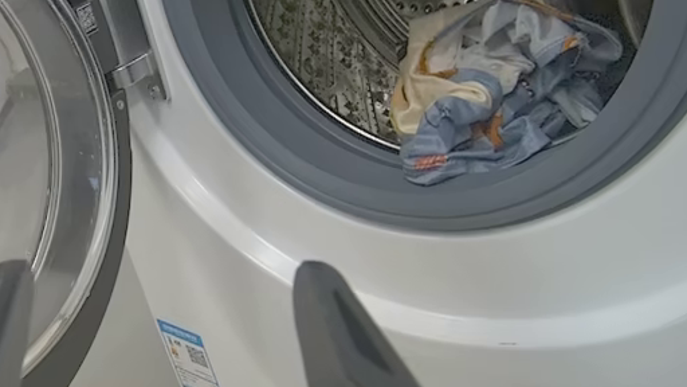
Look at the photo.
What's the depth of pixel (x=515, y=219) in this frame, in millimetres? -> about 414 millimetres
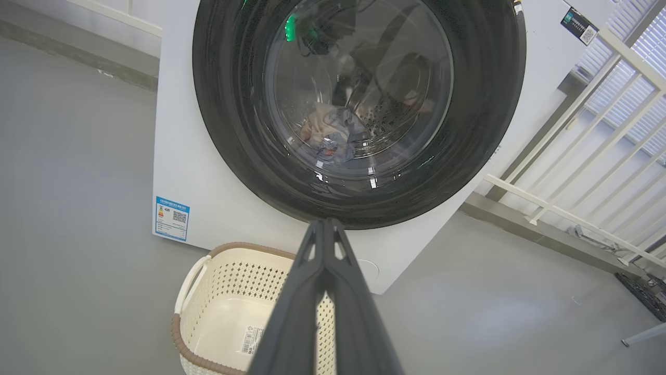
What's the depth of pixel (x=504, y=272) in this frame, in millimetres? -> about 993 millimetres
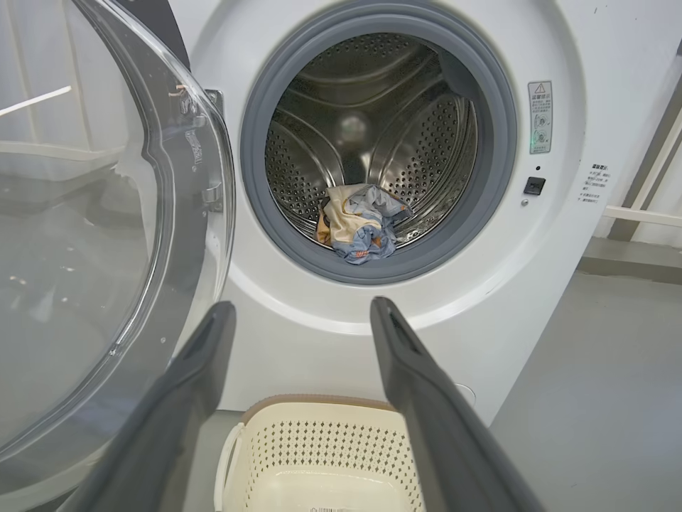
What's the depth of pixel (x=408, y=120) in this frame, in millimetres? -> about 643 millimetres
